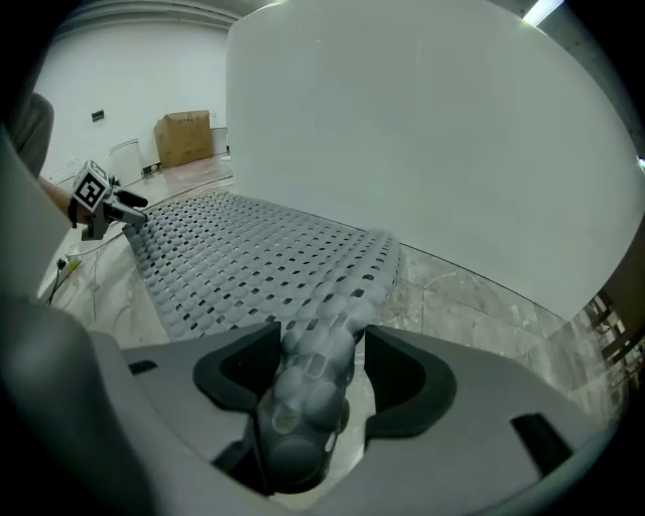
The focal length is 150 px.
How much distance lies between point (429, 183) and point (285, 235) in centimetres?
27.7

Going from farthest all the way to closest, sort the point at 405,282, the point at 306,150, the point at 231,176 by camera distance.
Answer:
the point at 231,176 → the point at 306,150 → the point at 405,282

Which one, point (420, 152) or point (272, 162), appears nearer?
point (420, 152)

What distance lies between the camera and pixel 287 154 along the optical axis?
1.059 feet

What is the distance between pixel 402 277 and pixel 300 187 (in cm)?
30.7

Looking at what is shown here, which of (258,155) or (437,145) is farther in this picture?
(258,155)

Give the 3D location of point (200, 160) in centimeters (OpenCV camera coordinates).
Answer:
(-144.2, -109.9, 132.8)

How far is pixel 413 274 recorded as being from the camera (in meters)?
0.257

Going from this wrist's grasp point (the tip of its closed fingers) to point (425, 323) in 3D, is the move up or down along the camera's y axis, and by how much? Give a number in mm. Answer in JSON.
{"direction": "down", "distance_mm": 46}

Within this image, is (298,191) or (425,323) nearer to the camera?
(425,323)

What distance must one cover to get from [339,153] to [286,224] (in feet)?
0.606

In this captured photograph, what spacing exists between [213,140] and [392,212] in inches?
102.00

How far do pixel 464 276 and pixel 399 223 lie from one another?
0.190 metres

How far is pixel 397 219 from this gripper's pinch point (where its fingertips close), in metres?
0.290

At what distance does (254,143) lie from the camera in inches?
13.28

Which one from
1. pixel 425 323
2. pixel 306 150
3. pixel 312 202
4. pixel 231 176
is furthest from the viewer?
pixel 231 176

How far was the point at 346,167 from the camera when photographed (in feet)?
0.953

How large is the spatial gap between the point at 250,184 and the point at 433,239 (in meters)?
0.520

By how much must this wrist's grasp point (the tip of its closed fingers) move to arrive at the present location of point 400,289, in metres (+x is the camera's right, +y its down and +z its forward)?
(0.134, 0.005, 0.123)

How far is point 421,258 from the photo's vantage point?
29.4 centimetres

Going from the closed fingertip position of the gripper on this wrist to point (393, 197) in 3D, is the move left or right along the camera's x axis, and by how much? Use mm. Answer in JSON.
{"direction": "right", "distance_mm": 151}

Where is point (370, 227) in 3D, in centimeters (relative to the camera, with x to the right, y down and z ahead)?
(11.1, -6.3, 34.4)

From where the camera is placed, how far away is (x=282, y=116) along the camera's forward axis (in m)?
0.269

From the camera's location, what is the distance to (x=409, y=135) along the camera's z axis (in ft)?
0.675

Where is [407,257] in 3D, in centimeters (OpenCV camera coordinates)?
(17.7, 0.7, 29.3)

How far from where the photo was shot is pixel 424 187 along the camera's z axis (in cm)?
24.5

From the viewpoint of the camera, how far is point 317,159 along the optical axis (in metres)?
0.303
